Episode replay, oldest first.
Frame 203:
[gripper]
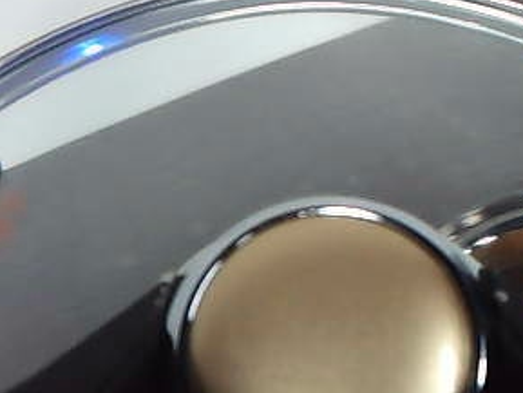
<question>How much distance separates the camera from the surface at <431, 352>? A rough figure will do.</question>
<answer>About 10 centimeters.</answer>
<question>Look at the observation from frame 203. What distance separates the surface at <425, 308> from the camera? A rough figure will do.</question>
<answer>About 11 centimeters.</answer>
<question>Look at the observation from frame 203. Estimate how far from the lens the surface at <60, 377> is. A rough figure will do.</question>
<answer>About 10 centimeters.</answer>
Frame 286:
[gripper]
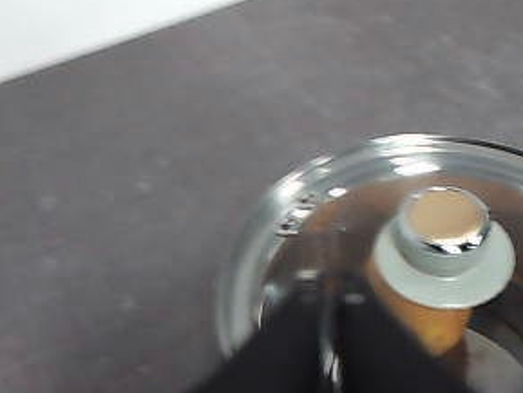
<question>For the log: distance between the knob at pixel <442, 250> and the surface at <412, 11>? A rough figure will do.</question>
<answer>About 52 centimeters.</answer>
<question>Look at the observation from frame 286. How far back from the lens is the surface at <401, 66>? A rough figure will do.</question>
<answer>About 79 centimeters.</answer>
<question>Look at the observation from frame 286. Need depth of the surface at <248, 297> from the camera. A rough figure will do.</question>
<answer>About 46 centimeters.</answer>
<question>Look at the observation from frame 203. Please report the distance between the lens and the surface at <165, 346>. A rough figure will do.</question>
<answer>About 11 centimeters.</answer>
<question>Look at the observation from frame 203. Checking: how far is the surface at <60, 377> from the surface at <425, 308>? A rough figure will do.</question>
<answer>About 5 centimeters.</answer>
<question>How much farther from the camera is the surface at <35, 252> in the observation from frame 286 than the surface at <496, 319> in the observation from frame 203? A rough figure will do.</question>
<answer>57 centimeters.</answer>
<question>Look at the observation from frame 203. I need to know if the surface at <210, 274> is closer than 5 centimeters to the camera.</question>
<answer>No.</answer>
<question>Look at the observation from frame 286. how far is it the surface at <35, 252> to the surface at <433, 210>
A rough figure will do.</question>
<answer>About 39 centimeters.</answer>
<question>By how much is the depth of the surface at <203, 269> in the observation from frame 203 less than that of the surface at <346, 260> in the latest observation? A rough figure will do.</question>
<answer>39 centimeters.</answer>
